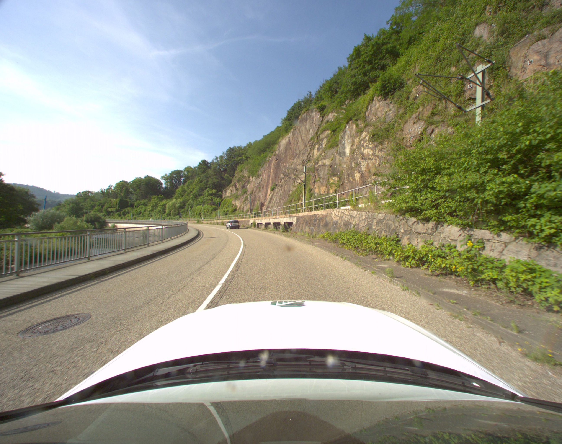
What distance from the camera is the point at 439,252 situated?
17.2 ft

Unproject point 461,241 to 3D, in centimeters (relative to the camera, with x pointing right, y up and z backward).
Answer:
(428, -50, -509)

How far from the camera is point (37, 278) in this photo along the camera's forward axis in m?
5.89

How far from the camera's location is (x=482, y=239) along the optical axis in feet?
15.2

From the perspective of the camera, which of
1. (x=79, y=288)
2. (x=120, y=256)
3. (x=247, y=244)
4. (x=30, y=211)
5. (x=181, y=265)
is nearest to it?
(x=79, y=288)

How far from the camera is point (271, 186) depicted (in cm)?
5802

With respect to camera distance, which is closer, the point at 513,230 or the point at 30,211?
the point at 513,230

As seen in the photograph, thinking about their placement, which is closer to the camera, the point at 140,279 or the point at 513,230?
the point at 513,230

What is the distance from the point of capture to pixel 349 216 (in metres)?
12.1

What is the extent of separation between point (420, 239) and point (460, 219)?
1.27 metres

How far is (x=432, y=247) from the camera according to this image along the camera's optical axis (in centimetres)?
557

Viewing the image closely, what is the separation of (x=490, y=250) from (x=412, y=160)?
297 cm

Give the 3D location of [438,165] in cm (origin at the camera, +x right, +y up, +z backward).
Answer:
(402, 141, -549)

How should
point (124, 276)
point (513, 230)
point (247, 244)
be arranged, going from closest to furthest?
point (513, 230) < point (124, 276) < point (247, 244)

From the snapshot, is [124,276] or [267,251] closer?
[124,276]

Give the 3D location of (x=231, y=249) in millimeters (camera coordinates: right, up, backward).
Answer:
(-3194, -1672, -12511)

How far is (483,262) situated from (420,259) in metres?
1.69

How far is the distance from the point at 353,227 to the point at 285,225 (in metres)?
14.5

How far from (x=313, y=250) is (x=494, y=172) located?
7.68 m

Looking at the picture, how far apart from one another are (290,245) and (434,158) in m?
8.78

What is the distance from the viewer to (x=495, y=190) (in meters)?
3.78

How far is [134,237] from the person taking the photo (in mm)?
11535

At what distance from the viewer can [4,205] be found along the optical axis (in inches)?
1627
